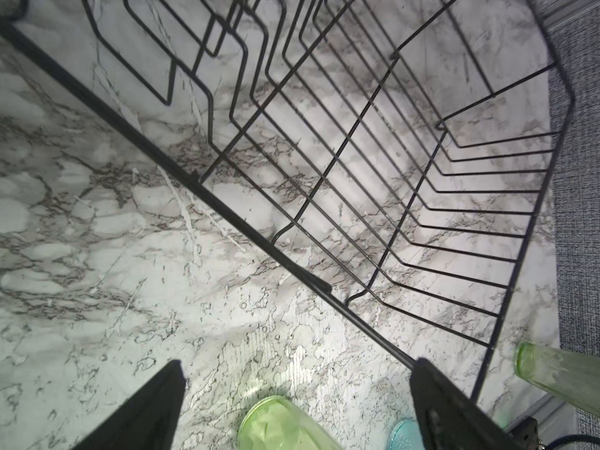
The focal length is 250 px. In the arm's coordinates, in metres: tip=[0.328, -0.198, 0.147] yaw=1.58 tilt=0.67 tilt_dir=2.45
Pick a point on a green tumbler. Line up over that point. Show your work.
Green tumbler: pixel (275, 424)
Where the gripper would land: (218, 298)
Offset right in the picture ≈ 0.038 m
Offset up in the picture ≈ -0.093 m
Picture right, in the arm's axes = (cos(yaw), sin(yaw)) = (cos(1.58), sin(1.58)) = (-0.009, 1.000)
Picture up, in the arm's axes = (-sin(yaw), cos(yaw)) = (-1.000, -0.009)
Move = offset right × picture right + offset up × picture up = 0.038 × (-0.009, 1.000) + (-0.093) × (-1.000, -0.009) = (0.093, 0.039) m
New position = tip + move = (0.328, -0.198) + (0.093, 0.039) = (0.421, -0.159) m
Distance to move = √(0.093² + 0.039²) = 0.101 m
Lined up before the move (within 0.02 m)? 0.101 ≥ 0.02, so no
